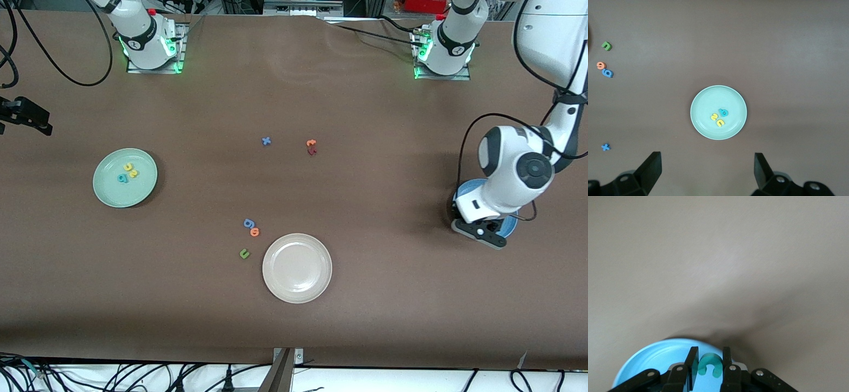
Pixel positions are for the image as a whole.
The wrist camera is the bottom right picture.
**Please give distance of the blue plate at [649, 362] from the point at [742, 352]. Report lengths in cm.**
13.8 centimetres

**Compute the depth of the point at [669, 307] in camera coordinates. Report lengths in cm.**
23.2 centimetres

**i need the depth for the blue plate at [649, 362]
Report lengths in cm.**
23.1 centimetres

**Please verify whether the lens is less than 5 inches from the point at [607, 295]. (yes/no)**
no

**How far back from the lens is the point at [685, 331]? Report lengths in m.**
0.232 metres

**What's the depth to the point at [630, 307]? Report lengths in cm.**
23.6 centimetres

